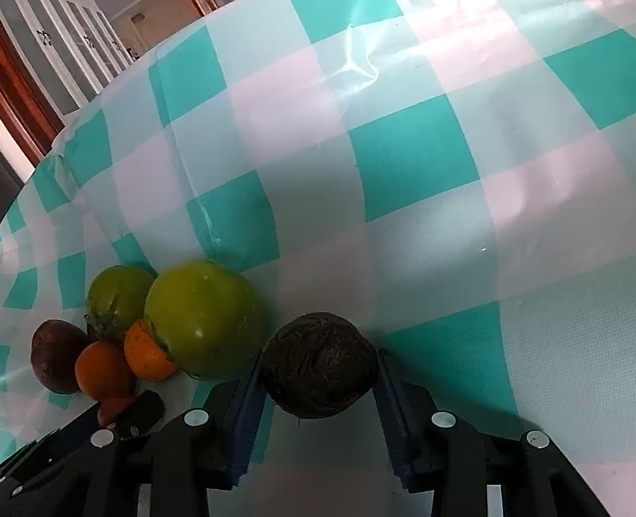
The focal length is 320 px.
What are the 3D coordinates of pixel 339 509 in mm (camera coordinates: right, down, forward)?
(8, 94, 93)

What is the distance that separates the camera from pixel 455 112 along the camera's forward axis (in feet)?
0.418

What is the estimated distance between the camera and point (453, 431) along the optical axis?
68 millimetres

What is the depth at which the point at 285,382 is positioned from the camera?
10.4 cm

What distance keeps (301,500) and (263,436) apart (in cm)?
3.6

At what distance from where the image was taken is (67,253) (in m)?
0.260

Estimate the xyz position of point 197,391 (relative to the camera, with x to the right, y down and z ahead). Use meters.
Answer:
(-0.068, 0.074, 0.160)

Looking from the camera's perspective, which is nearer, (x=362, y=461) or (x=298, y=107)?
(x=362, y=461)

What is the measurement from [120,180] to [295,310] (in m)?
0.167

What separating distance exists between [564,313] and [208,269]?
0.139 m

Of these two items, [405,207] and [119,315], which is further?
[119,315]

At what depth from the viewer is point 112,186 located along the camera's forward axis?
0.206m

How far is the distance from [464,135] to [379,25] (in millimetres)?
79

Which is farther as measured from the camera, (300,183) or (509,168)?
(300,183)

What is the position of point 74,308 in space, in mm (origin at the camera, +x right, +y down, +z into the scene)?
(-251, 47, 258)

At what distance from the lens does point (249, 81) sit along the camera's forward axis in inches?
6.38

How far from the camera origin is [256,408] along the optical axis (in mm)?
96

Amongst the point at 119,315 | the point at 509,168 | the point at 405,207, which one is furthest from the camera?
the point at 119,315

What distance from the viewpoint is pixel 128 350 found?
6.55 inches

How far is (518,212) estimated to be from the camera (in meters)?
0.092

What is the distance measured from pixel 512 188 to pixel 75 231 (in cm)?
34.8

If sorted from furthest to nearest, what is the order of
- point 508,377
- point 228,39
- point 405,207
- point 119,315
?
point 119,315, point 228,39, point 405,207, point 508,377

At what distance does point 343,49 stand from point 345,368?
0.155 meters
